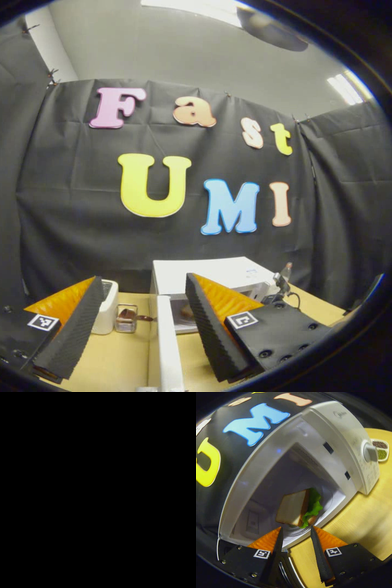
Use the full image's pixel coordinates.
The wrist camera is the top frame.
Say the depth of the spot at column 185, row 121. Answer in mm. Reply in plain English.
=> The depth is 931 mm.
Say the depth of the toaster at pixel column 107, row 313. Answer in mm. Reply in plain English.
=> The depth is 357 mm.
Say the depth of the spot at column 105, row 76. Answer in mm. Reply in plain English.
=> The depth is 1705 mm.
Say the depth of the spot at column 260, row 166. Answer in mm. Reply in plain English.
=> The depth is 1079 mm.
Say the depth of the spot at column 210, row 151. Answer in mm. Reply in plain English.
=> The depth is 960 mm.
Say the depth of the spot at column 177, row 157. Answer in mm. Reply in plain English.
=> The depth is 874 mm.
